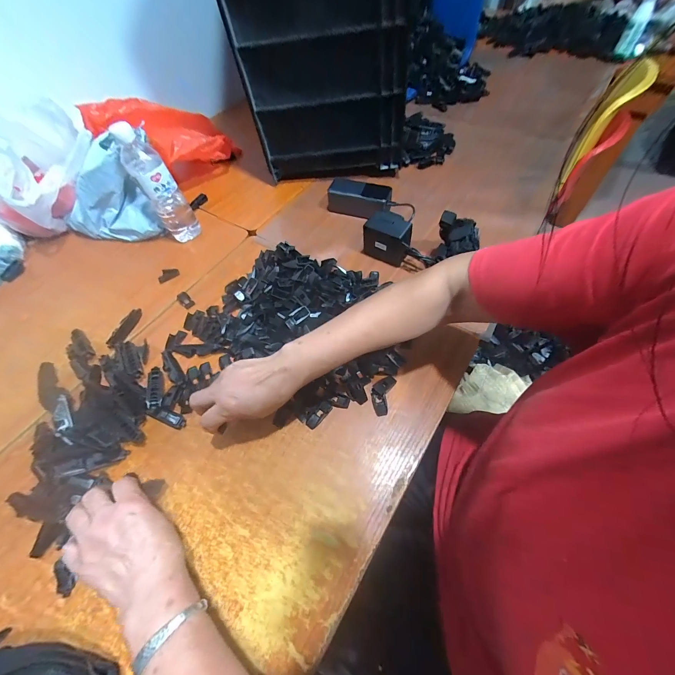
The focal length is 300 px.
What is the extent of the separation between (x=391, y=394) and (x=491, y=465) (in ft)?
0.503

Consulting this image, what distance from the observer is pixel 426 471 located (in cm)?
52.9

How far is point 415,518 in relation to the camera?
0.516 meters

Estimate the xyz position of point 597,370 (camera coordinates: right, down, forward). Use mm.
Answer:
(200, 26, 230)

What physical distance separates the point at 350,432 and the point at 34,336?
0.610 meters

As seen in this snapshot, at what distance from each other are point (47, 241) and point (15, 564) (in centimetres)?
64.2

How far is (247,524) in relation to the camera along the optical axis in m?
0.367

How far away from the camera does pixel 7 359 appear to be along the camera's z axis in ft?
1.738

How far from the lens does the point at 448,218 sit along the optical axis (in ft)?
1.657

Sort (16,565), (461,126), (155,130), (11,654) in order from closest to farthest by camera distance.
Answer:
(11,654)
(16,565)
(155,130)
(461,126)

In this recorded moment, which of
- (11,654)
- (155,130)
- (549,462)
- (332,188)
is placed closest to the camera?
(549,462)

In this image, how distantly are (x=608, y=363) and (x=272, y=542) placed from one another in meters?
0.382

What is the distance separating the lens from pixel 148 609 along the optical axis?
0.255 metres

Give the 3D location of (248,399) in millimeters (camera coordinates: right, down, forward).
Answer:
(-103, 72, 345)

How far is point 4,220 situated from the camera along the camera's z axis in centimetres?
61.1

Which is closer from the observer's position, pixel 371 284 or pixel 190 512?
pixel 190 512

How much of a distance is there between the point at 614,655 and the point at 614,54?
1.805 metres

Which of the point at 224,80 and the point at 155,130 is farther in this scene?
the point at 224,80

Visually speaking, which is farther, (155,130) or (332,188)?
(155,130)

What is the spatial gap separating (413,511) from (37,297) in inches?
32.80

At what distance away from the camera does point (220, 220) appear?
2.220 feet

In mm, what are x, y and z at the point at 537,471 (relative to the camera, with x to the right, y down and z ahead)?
(170, 114, 254)

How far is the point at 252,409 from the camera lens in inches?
13.68
